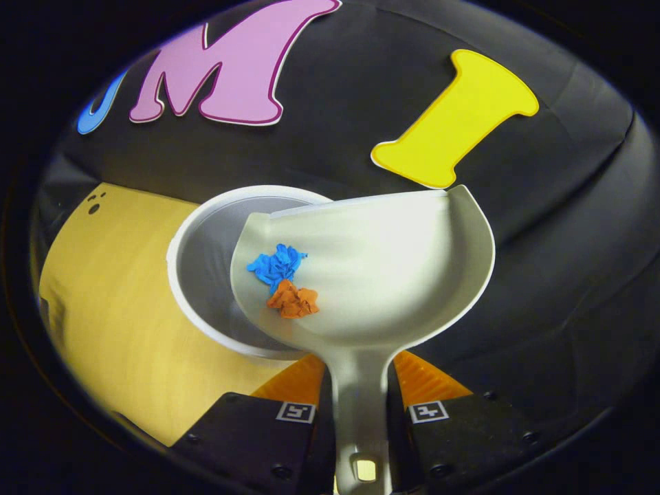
Of the point at (335, 242) and the point at (421, 271), the lower depth value goes to the point at (421, 271).
Of the point at (331, 138) and the point at (522, 241), the lower depth value goes to the point at (331, 138).
Of the point at (441, 270) and the point at (292, 150), the lower depth value goes to the point at (441, 270).
